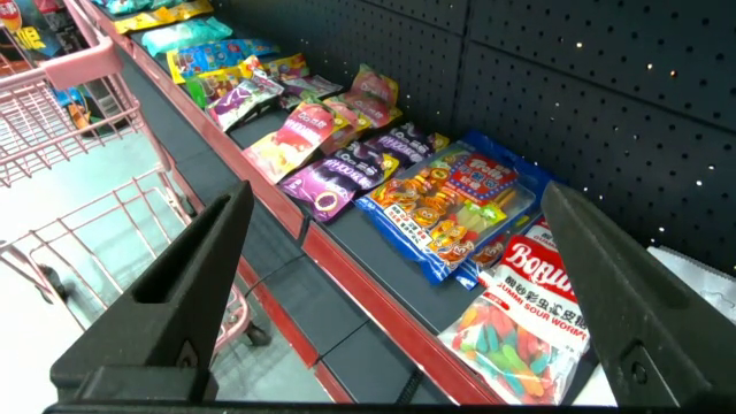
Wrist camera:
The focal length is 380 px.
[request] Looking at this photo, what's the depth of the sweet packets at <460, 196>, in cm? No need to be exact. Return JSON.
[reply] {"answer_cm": 50}
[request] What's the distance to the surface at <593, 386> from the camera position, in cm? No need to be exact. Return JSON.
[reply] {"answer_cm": 35}
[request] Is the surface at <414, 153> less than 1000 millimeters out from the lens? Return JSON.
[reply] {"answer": true}
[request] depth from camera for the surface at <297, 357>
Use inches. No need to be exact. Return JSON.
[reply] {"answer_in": 36}
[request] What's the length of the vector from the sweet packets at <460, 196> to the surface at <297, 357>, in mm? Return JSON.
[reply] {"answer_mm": 640}
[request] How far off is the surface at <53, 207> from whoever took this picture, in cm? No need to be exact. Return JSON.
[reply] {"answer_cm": 137}
